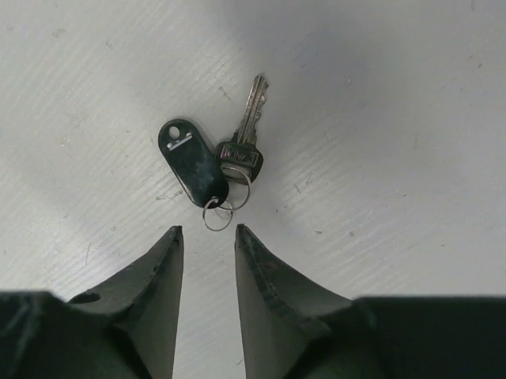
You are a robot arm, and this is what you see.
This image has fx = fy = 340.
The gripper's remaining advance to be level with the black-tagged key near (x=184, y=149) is 4.2 cm.
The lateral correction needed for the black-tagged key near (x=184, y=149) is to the left.
